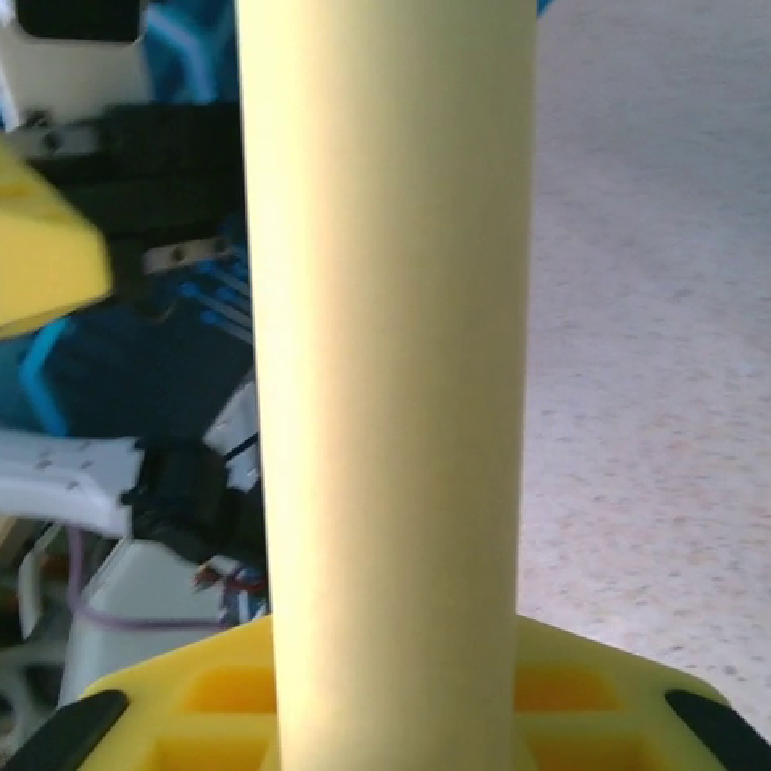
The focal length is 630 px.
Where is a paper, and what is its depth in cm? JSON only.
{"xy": [389, 352], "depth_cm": 4.1}
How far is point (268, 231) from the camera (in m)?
0.043
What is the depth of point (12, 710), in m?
1.669
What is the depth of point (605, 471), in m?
0.344
